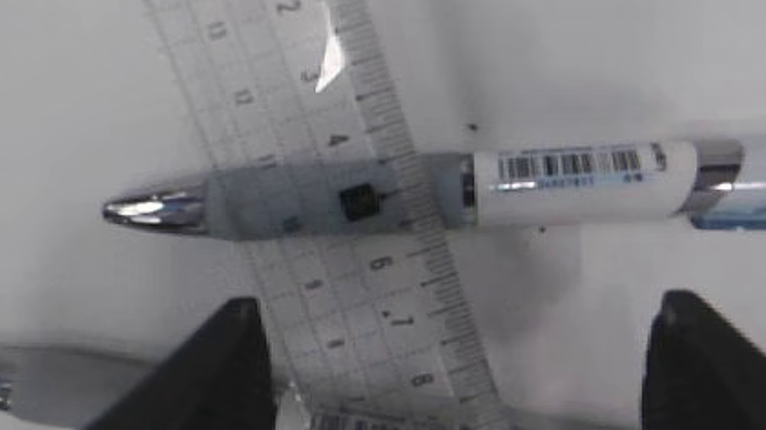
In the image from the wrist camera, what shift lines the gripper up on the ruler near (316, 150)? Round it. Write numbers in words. left: two centimetres, up: two centimetres
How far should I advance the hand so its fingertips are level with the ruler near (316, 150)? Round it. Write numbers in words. two centimetres
